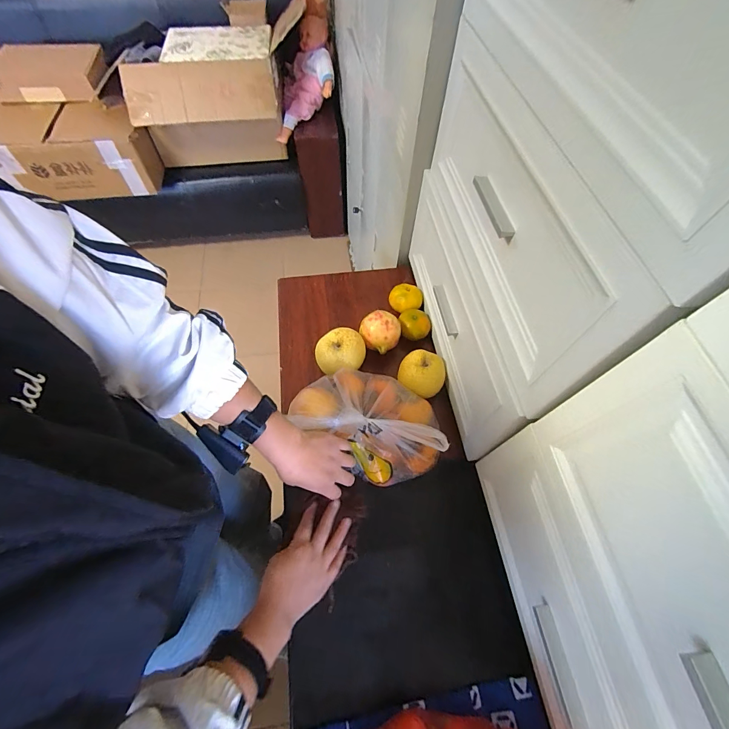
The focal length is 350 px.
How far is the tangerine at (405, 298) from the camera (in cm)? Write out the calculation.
Endpoints: (388, 298), (423, 298)
Actual size ≈ 7.4 cm
Size in pixels = 423 - 388 = 35 px
Depth = focal length * actual size / size in pixels = 350 * 7.4 / 35 = 74.0 cm
